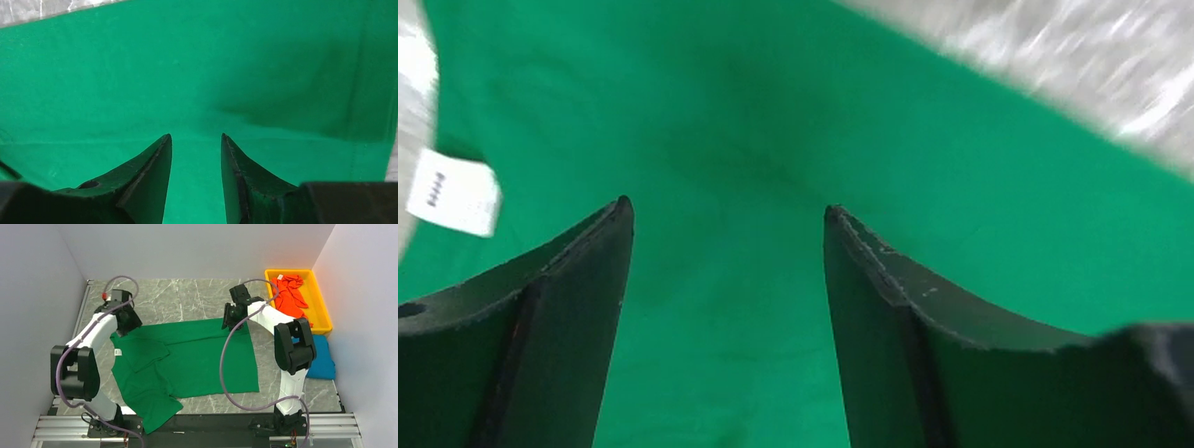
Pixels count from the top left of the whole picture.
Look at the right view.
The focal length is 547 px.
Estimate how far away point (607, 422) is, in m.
0.267
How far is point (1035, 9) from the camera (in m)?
0.238
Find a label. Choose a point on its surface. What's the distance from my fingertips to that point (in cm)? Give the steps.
Where the fingertips would meet: at (726, 215), depth ≈ 14.9 cm
Label: at (451, 191), depth ≈ 21.9 cm
Forward = object depth − fingertip depth = 21.9 − 14.9 = 7.0 cm
Right of the fingertips ≈ -11.4 cm
Down from the fingertips ≈ -0.1 cm
Distance = √(forward² + right² + down²) = √(7.0² + (-11.4)² + (-0.1)²) = 13.4 cm
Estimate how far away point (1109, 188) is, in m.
0.275
